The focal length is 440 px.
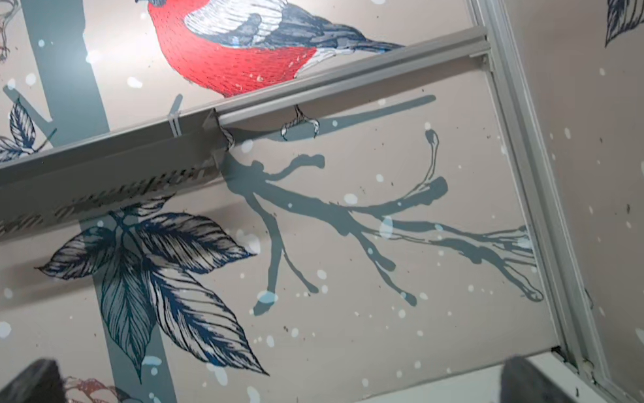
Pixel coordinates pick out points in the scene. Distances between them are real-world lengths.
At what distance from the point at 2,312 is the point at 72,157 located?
10.48 inches

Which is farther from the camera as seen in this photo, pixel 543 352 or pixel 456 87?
pixel 543 352

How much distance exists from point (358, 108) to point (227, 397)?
44.4cm

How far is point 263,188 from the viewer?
66.6 cm

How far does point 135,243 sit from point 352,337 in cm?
35.1

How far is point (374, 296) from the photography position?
68.8cm

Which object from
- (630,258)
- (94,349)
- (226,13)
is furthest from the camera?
(94,349)

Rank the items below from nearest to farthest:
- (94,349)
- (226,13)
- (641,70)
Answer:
(641,70) → (226,13) → (94,349)

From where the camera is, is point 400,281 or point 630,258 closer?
point 630,258

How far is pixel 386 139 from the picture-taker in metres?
0.660

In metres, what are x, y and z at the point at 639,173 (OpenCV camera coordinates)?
(0.299, -0.029, 0.450)

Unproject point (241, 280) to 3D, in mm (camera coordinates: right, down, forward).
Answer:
(-123, 108, 680)

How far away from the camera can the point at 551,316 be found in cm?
69.4

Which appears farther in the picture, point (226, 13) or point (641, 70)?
point (226, 13)

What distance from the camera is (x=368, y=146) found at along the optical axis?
0.661 m

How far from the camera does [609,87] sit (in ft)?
1.452

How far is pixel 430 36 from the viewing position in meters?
0.640

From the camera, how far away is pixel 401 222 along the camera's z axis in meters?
0.676

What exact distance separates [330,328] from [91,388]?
0.370m

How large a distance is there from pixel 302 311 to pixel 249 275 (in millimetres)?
92

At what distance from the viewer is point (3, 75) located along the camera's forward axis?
626 mm

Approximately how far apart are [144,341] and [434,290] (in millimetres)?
438

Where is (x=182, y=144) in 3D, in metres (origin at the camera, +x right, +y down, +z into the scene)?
(-0.159, -0.061, 0.484)
